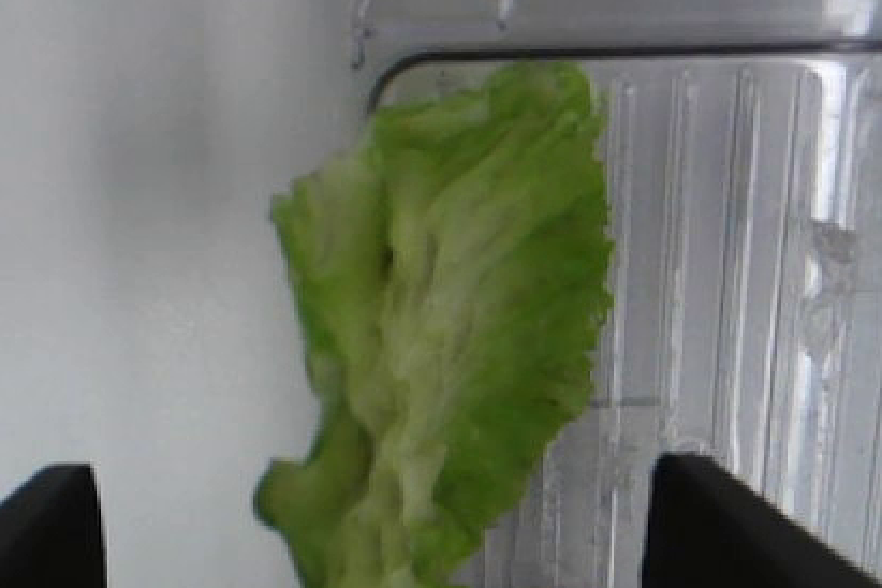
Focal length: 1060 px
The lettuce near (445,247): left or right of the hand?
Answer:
Confirmed: right.
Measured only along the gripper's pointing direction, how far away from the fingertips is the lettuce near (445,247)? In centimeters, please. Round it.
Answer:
Roughly 5cm ahead of the tips.
